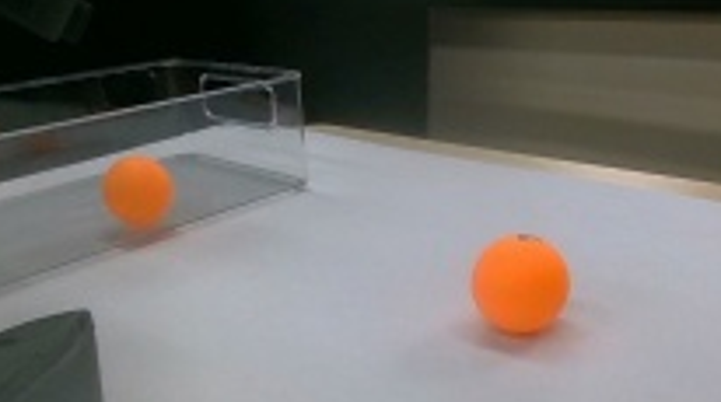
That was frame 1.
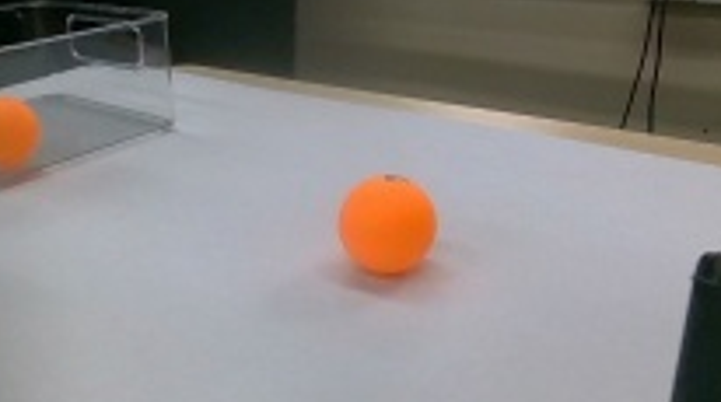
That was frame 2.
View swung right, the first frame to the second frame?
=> Yes
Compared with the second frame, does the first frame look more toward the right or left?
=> Left
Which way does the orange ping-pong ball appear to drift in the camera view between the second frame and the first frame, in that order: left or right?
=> Right
